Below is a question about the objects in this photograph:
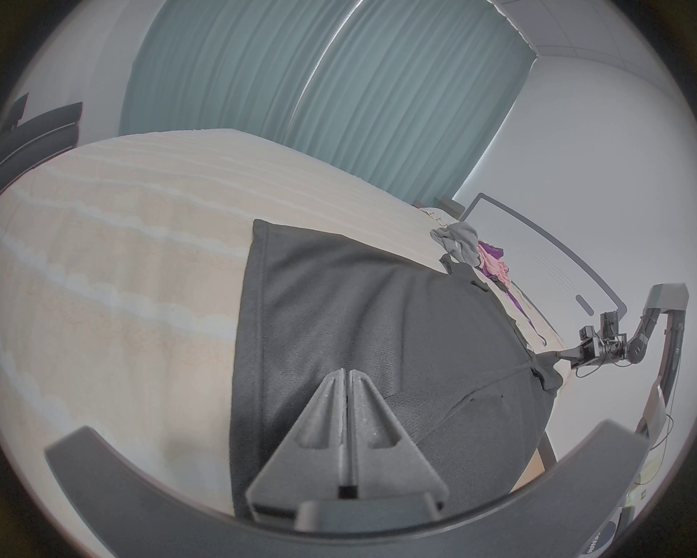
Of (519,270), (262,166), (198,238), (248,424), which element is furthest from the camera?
(519,270)

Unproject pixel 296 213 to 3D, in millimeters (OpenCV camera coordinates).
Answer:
(-75, -97, 263)

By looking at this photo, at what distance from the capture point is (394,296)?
208 millimetres

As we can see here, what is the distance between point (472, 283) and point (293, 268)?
444 millimetres

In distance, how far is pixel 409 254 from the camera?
1.204 ft

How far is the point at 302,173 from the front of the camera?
50.5cm

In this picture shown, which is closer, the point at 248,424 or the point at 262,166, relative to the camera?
the point at 248,424

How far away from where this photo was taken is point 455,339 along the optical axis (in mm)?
195

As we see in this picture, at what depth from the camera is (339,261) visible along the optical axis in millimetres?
206

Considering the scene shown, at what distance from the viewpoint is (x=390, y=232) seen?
1.376 ft

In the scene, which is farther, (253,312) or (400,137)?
(400,137)

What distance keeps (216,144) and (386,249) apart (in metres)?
0.572

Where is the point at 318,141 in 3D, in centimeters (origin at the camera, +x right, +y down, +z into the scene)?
(-23.2, -110.0, 128.8)

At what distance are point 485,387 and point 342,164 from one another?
1.694 m

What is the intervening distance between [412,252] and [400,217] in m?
0.338

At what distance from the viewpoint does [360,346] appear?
0.431 feet

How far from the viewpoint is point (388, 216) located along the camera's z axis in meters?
0.568

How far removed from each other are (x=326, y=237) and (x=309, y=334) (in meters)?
0.123

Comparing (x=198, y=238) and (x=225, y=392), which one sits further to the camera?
(x=198, y=238)

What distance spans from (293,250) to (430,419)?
0.594ft

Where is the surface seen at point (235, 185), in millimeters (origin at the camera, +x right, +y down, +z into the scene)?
(-171, -145, 245)

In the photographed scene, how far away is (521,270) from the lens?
1033mm

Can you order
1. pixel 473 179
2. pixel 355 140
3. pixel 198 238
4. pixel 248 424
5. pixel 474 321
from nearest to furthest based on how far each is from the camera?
pixel 248 424 < pixel 198 238 < pixel 474 321 < pixel 355 140 < pixel 473 179
